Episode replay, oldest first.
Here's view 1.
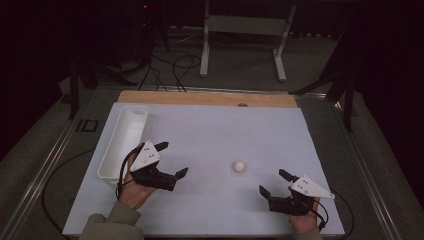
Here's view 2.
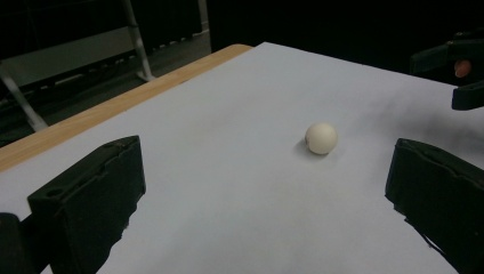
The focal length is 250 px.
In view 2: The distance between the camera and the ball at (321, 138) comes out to 11.6 inches.
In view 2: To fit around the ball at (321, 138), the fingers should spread 1.5 inches.
